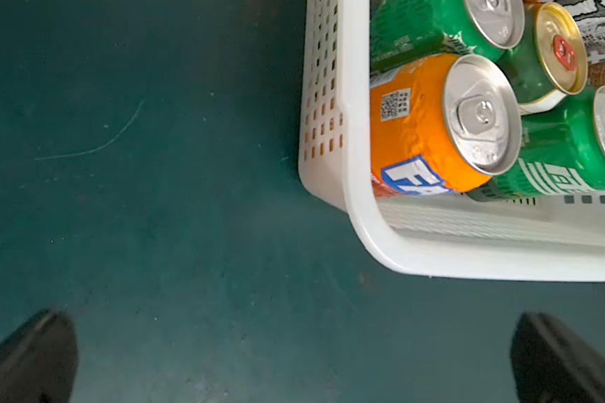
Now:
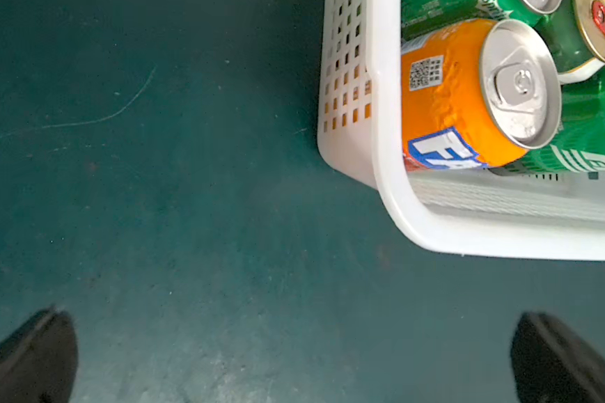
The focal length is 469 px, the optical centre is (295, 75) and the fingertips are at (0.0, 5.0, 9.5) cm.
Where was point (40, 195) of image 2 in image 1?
[31, 224]
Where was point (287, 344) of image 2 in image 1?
[270, 368]
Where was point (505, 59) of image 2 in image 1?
[467, 91]
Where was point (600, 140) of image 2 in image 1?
[569, 165]
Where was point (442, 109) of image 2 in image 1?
[410, 139]
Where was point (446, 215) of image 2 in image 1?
[415, 238]
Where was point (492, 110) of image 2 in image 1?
[455, 139]
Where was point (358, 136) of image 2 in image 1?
[333, 164]
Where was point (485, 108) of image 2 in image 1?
[448, 138]
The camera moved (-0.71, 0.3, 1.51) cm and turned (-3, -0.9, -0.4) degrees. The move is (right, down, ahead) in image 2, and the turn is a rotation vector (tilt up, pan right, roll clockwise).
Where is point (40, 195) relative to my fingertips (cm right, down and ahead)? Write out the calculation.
Same point in image 1: (31, 224)
Lens distortion: small
With the camera's turn undone = (31, 224) rotated by (3, 0.9, 0.4) degrees = (44, 194)
Disparity in x = 44 - 40 = 4 px, too small to triangulate
Estimated depth ≈ 20.6 cm
Right of the camera ≈ -11.2 cm
Down from the camera ≈ 4.9 cm
Offset = (right, down, depth) - fingertips = (-11.2, 4.9, 20.6) - (0.0, 5.0, 9.5) = (-11.2, -0.1, 11.1) cm
Would the fingertips close on that exact spot? no
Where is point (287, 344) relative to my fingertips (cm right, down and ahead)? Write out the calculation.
Same point in image 1: (270, 368)
Lens distortion: small, but non-square pixels can throw off triangulation
Estimated depth ≈ 25.4 cm
Right of the camera ≈ -0.4 cm
Down from the camera ≈ 13.7 cm
Offset = (right, down, depth) - fingertips = (-0.4, 13.7, 25.4) - (0.0, 5.0, 9.5) = (-0.4, 8.7, 15.9) cm
Would the fingertips close on that exact spot? no
